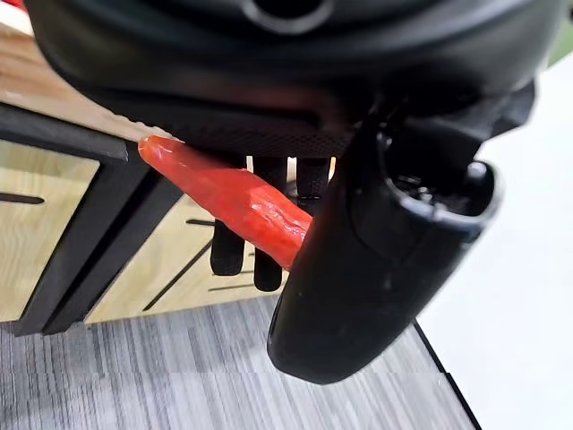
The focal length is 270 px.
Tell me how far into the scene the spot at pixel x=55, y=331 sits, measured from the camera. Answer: 0.572m
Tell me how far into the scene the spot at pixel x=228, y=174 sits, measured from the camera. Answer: 0.109m
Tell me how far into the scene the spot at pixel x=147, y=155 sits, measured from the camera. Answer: 0.110m
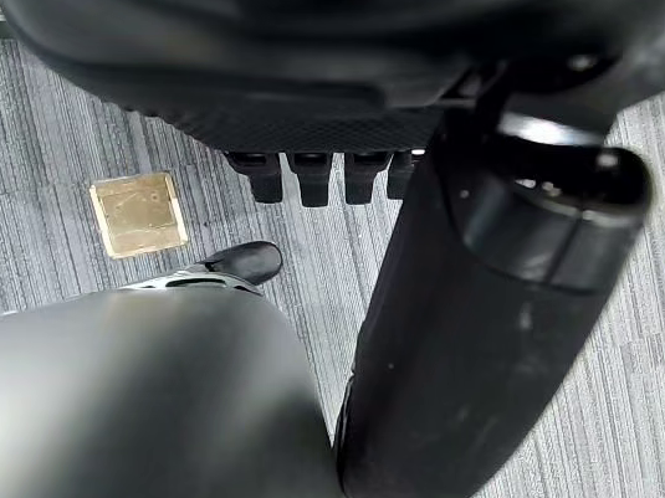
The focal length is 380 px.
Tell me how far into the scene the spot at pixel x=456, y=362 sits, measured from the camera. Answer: 0.053m
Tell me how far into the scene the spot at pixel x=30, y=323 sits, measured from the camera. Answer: 0.076m
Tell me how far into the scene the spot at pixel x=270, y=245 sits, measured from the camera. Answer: 0.605m
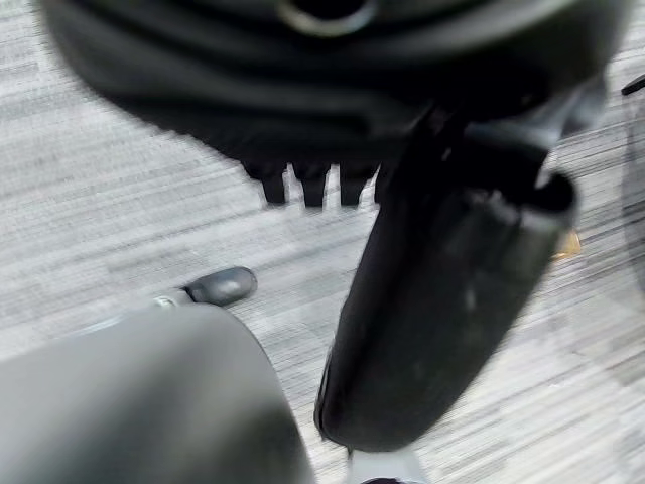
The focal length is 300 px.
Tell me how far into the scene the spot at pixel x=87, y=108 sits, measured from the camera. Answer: 0.528m
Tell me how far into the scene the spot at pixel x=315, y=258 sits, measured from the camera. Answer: 0.598m
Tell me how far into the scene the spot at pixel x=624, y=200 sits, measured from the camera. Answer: 0.754m
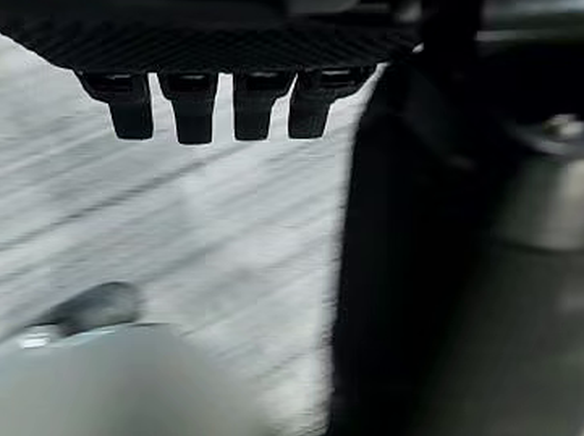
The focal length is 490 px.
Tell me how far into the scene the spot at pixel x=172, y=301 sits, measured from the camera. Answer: 0.600m
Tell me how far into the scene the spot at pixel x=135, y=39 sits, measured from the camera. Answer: 0.077m
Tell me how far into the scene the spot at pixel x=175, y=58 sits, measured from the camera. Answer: 0.083m
